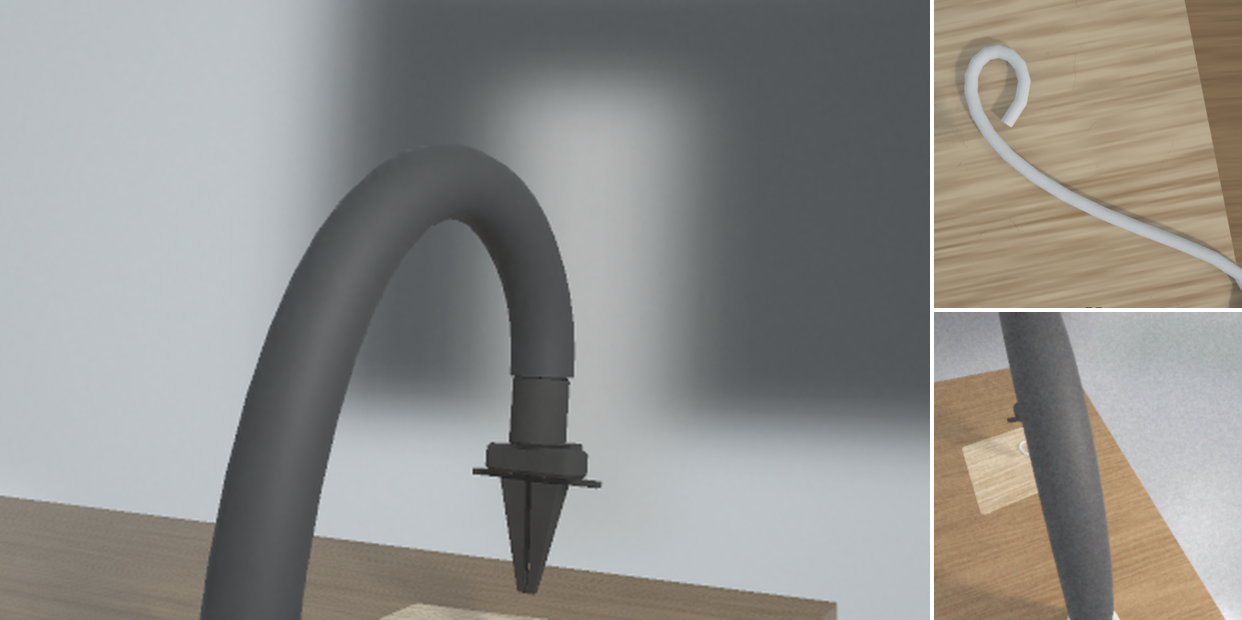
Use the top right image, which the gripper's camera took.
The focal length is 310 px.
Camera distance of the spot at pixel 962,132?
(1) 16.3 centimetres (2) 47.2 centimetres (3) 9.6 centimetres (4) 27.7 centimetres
(1) 16.3 centimetres
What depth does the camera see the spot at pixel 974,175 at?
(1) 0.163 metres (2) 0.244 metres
(1) 0.163 metres
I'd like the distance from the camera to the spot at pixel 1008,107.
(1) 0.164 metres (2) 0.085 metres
(1) 0.164 metres
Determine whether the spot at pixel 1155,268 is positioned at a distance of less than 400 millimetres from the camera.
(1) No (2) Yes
(2) Yes
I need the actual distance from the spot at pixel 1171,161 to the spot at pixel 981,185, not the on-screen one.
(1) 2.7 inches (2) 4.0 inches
(2) 4.0 inches
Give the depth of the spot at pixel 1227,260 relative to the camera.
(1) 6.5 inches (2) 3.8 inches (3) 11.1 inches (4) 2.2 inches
(1) 6.5 inches
